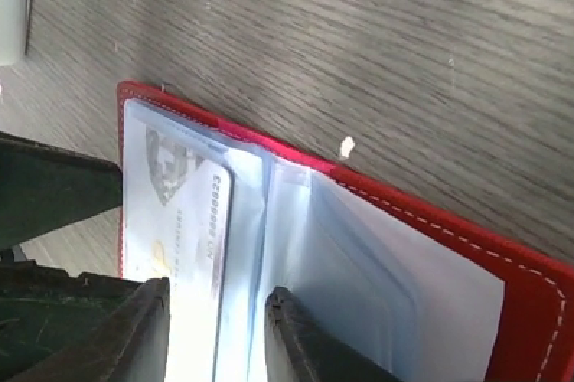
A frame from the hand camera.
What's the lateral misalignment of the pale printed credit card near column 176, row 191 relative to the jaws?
1.2cm left
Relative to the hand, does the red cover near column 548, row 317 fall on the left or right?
Right
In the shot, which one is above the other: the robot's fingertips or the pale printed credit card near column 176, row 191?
The pale printed credit card near column 176, row 191
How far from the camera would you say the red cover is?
About 9.4cm
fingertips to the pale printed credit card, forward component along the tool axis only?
About 3.3cm
